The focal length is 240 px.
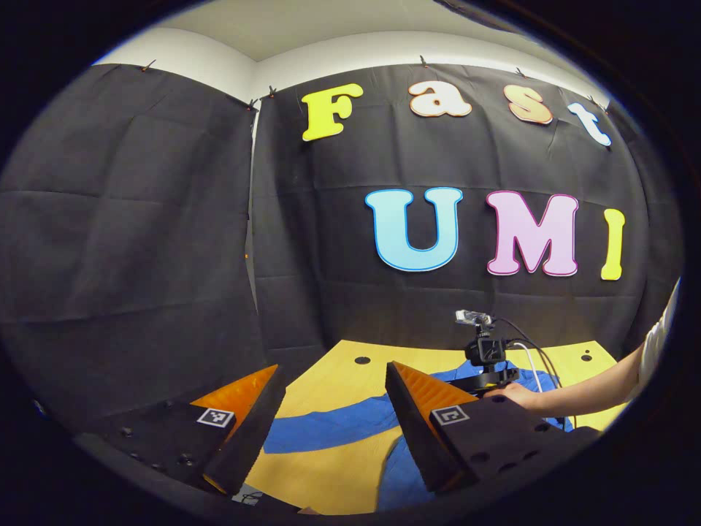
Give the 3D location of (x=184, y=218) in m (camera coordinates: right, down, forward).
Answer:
(-0.589, -0.188, 0.667)

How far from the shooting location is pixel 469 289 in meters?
0.721

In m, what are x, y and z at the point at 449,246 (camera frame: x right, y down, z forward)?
(0.325, -0.062, 0.717)

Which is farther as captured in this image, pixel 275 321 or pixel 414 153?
pixel 275 321

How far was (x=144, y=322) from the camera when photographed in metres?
0.504

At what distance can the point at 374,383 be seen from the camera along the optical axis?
545 mm

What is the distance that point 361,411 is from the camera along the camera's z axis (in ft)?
1.376

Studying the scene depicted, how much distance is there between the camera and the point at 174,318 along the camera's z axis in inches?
23.66

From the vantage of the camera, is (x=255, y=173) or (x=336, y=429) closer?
(x=336, y=429)

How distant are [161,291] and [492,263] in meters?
1.098

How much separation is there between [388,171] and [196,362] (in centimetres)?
103.3

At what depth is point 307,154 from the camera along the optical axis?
0.872m

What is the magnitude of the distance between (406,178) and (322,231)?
1.314 feet

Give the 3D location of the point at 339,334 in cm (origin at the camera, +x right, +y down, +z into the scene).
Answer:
(-4.7, 36.3, 99.3)

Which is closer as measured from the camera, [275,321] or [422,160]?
[422,160]

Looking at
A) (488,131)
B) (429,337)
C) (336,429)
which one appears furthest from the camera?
(429,337)

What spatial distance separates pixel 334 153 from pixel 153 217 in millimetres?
719

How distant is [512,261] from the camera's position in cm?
63.7

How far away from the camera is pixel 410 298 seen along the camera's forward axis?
82.1 centimetres

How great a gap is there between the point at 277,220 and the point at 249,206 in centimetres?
16.0

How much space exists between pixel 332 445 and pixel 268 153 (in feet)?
3.906

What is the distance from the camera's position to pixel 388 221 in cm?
79.0

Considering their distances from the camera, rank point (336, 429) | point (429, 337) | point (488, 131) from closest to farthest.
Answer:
point (336, 429)
point (488, 131)
point (429, 337)
